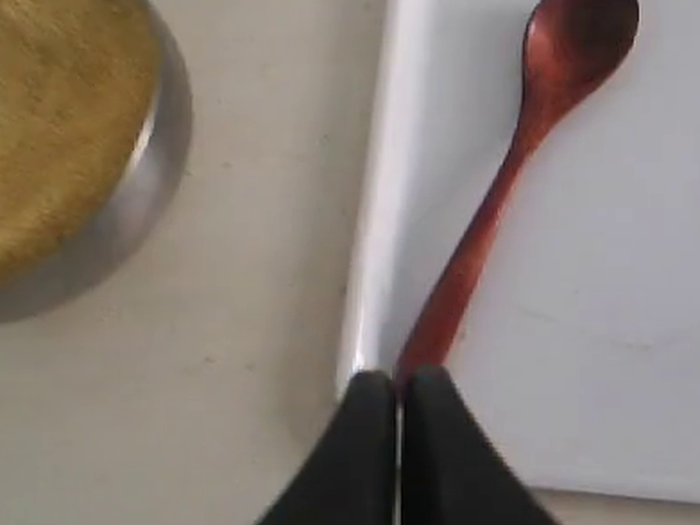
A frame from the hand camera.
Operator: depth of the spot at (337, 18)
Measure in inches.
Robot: 14.7 inches.
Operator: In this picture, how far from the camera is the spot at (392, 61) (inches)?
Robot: 13.8 inches.
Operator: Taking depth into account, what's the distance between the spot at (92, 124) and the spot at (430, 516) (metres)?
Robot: 0.257 metres.
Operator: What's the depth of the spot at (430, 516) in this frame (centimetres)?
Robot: 8.4 centimetres.
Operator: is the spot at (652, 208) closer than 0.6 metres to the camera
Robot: Yes.
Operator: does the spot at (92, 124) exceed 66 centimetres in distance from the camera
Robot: No.
